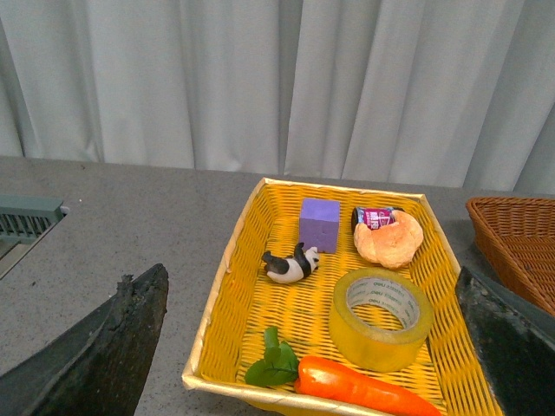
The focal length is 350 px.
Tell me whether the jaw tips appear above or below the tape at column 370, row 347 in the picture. above
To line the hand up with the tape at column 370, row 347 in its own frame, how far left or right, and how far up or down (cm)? 8.4 right; 22.4 down
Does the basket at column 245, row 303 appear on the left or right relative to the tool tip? left
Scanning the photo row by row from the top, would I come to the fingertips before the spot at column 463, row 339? yes
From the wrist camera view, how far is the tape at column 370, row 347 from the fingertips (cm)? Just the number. 28.5
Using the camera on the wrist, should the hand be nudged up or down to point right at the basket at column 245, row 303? down
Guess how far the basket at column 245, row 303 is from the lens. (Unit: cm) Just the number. 41.7
